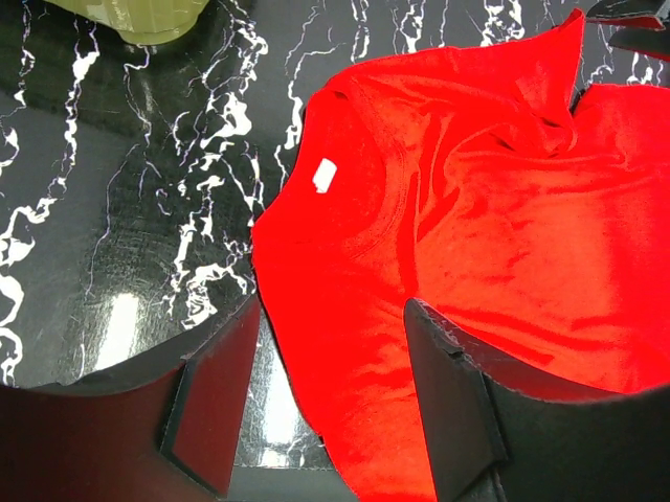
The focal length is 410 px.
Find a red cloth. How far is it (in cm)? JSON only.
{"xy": [483, 201], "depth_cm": 42.7}
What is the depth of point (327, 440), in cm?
35.1
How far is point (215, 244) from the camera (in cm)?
34.3
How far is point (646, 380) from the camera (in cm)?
47.3
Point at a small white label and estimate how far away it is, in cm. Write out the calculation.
Location: (321, 180)
Opposite edges: (317, 190), (331, 162)
Apparent size = sqrt((331 - 317)^2 + (190 - 162)^2) = 31 px
Physical size ≈ 3.0 cm
Depth = focal length * physical size / apparent size = 410 * 3.0 / 31 = 39.7 cm
